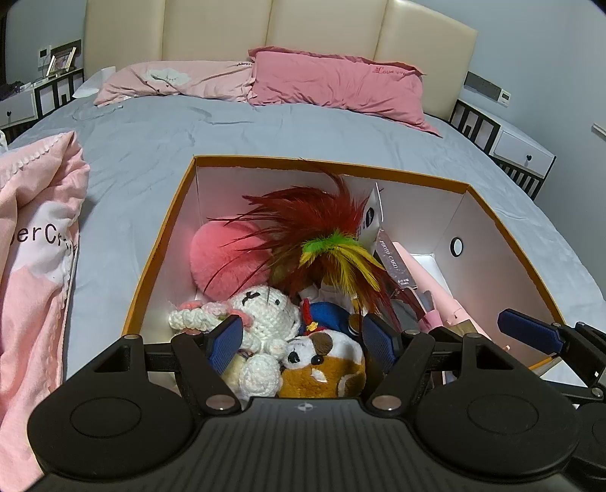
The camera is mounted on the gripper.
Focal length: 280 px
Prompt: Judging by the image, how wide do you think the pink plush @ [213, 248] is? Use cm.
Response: 7.3 centimetres

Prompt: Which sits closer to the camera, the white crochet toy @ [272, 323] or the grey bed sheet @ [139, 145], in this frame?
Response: the white crochet toy

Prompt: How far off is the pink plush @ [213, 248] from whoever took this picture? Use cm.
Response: 23.5 centimetres

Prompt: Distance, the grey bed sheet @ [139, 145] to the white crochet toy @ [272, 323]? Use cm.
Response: 52.1 centimetres

